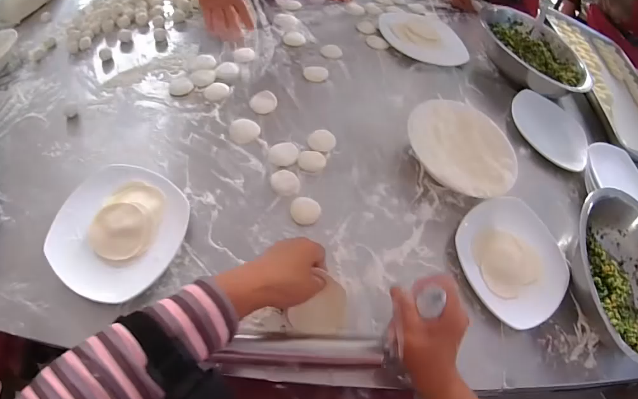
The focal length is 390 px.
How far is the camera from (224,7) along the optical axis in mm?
618

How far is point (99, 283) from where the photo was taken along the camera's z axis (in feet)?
1.305

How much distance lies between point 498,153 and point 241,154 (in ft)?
1.242

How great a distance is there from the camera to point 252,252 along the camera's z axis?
460 mm

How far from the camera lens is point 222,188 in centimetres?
50.2

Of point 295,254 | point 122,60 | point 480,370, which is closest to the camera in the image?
point 295,254

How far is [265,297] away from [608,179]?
66.2 centimetres

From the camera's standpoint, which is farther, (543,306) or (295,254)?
(543,306)

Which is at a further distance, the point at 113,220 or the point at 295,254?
the point at 113,220

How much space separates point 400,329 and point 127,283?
0.308 m

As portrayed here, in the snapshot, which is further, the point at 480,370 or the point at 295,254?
the point at 480,370

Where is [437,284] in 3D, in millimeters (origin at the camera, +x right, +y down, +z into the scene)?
(109, 75, 340)

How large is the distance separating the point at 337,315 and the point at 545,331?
30.5 centimetres

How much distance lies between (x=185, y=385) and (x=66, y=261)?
25.4 centimetres

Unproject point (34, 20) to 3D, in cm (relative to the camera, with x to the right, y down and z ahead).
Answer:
(-73.0, -51.9, 75.6)

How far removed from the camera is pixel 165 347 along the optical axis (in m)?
0.257

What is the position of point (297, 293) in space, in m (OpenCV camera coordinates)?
(-0.020, 0.088, 0.361)

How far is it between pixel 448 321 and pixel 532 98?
1.941 feet

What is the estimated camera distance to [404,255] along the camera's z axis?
1.587ft

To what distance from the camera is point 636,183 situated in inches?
23.75

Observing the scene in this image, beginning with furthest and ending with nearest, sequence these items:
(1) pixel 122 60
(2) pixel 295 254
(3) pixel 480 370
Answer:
(1) pixel 122 60 > (3) pixel 480 370 > (2) pixel 295 254

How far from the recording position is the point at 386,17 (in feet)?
2.512

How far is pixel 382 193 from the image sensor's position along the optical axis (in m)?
0.529
